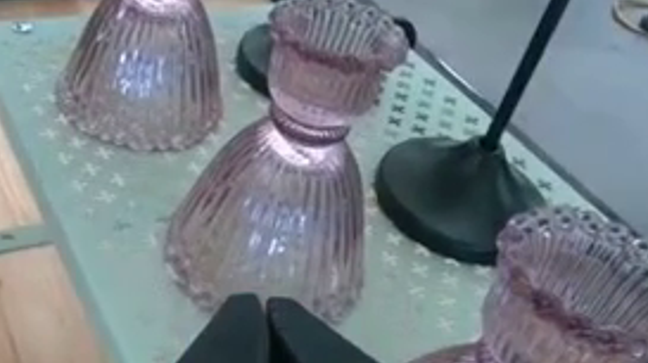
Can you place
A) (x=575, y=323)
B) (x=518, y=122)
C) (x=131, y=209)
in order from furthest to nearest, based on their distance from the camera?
(x=518, y=122), (x=131, y=209), (x=575, y=323)

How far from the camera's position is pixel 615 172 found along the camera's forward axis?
2.366m

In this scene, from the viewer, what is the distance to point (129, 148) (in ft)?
0.953

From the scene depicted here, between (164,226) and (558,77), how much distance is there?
265.1 centimetres

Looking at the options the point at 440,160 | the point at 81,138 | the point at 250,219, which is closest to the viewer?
the point at 250,219

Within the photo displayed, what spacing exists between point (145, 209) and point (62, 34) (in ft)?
0.393

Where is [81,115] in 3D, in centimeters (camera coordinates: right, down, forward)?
(-9.4, -2.6, 29.1)

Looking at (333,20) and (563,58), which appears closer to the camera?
(333,20)

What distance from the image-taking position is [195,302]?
0.241 m

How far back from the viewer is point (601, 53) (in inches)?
117.09

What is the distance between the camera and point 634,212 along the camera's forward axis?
7.322 ft

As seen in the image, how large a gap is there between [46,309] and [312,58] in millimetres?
249

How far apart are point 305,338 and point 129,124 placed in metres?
0.215

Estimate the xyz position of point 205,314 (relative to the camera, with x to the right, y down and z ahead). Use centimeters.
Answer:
(-3.7, 4.1, 23.8)

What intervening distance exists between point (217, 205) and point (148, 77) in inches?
3.00

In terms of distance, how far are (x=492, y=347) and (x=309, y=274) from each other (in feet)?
0.264

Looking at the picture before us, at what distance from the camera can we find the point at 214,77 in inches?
11.95

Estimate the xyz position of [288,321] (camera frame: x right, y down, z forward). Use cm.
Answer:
(-0.5, 1.7, 9.6)

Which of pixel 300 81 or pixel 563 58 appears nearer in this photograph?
pixel 300 81

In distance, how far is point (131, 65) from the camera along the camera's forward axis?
0.285 meters

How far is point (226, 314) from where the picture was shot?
97 mm

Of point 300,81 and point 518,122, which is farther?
point 518,122

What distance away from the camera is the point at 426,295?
0.901 feet
